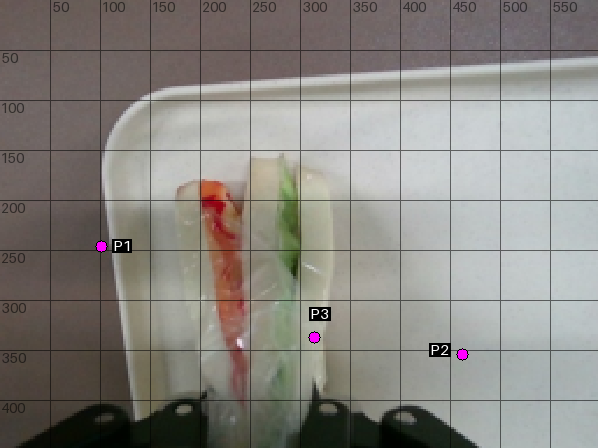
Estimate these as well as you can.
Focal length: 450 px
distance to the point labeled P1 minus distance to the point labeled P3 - 0.060 m.
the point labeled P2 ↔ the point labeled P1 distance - 0.159 m.
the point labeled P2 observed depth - 0.178 m.
